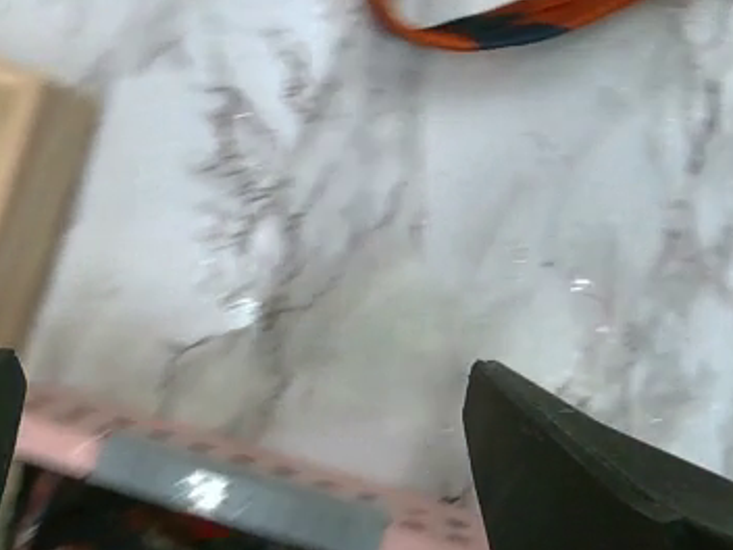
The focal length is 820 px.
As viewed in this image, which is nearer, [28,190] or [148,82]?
[28,190]

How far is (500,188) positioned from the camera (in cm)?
28.7

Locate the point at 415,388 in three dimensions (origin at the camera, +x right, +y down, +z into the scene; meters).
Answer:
(0.016, 0.040, 0.293)

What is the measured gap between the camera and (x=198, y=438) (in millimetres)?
281

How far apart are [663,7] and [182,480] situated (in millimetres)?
215

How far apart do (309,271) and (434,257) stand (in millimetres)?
44

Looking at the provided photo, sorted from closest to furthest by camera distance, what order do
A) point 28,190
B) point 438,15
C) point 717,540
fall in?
point 717,540, point 28,190, point 438,15

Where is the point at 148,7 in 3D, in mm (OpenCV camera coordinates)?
(-78, -96, 287)

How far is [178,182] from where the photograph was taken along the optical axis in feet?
0.953

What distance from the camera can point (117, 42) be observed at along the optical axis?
0.288 m

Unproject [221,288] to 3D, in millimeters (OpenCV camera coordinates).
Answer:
(-53, 5, 293)

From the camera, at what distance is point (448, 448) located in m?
0.294

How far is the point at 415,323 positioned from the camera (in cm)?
29.1

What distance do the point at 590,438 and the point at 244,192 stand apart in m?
0.203

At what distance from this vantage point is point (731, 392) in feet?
0.948

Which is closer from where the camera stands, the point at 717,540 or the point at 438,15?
the point at 717,540

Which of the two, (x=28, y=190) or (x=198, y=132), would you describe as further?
(x=198, y=132)

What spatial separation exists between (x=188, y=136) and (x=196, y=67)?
25mm

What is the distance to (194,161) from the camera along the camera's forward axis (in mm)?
290

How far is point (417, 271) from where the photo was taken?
290 millimetres

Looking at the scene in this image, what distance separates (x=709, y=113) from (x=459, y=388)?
12.3 cm

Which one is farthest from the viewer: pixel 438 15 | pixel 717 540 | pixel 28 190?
pixel 438 15

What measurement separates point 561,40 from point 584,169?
0.144 ft
